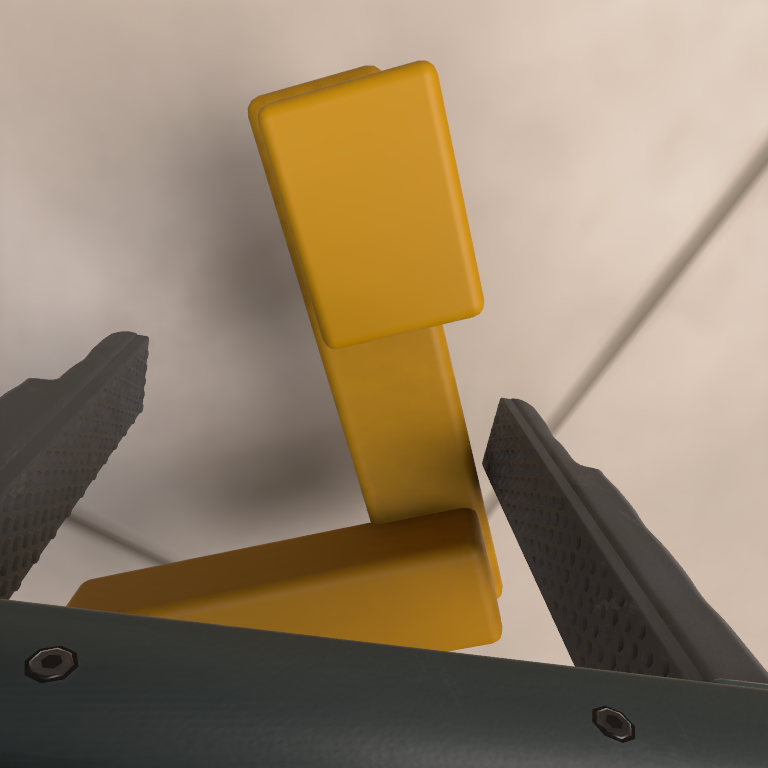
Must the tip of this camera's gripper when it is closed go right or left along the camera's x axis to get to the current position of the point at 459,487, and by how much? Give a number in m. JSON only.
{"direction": "right", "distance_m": 0.041}

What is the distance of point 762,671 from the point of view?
0.105 metres

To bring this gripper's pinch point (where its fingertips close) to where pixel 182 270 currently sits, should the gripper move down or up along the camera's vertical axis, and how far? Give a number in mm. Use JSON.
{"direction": "up", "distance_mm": 46}

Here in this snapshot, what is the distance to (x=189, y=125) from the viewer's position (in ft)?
0.724

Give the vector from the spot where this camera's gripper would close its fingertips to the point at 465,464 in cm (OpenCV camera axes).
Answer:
(4.2, 1.7, -1.2)

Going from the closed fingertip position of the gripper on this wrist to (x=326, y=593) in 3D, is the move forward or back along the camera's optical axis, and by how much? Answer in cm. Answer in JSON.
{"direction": "back", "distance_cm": 2.1}

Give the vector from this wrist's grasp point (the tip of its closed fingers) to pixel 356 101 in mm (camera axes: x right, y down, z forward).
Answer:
(13, -58, -84)

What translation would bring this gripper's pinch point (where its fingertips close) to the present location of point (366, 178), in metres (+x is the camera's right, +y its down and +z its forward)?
(0.015, -0.045, -0.079)

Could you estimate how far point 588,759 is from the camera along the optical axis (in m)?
0.068

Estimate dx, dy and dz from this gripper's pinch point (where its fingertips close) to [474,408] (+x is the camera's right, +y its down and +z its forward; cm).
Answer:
(5.4, 0.4, 5.5)

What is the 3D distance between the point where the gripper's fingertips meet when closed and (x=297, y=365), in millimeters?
48

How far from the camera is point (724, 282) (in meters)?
0.253

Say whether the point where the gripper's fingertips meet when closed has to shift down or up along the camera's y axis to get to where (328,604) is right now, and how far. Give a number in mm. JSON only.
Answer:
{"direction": "down", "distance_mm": 56}

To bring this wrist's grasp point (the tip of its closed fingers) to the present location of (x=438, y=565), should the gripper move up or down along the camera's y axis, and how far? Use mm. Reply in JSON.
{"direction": "down", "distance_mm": 43}

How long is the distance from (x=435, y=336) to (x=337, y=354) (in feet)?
0.089

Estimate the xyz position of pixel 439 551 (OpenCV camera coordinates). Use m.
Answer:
(0.015, 0.046, 0.184)

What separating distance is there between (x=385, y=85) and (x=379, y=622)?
13.9cm

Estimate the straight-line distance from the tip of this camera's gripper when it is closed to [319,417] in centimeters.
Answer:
5.3

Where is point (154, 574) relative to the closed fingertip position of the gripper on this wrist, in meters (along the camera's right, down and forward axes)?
(-0.053, 0.053, 0.001)
